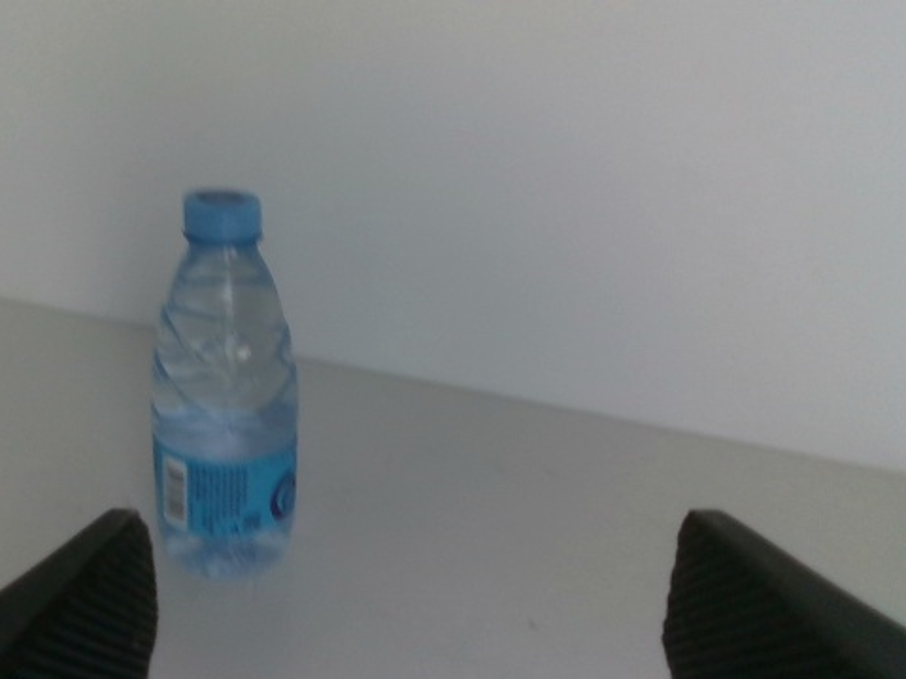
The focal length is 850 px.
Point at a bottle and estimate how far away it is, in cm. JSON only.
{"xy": [223, 408], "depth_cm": 35.7}
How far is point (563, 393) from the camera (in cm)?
57.5
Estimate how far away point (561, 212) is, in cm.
53.1
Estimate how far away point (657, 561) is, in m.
0.425
